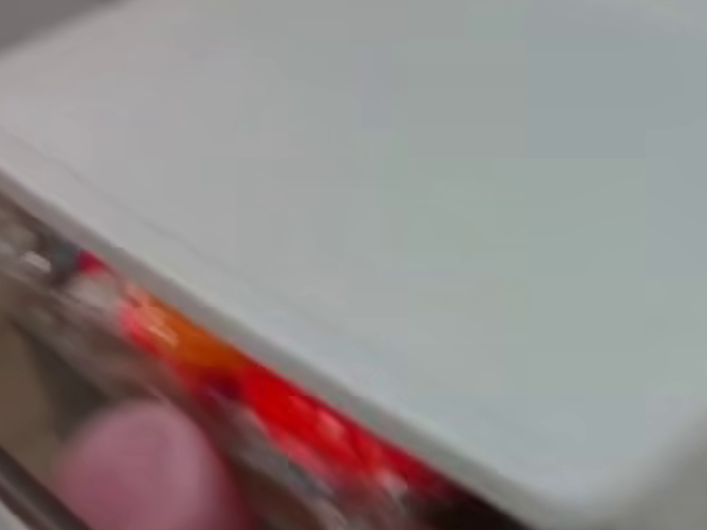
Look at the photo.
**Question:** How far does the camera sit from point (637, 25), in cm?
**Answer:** 48.9 cm

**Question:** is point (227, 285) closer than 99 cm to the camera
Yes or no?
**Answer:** Yes

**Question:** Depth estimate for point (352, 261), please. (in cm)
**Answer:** 40.4 cm

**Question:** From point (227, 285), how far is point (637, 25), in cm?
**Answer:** 21.6 cm

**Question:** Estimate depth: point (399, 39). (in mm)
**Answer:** 501 mm

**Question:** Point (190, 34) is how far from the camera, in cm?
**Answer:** 52.5 cm

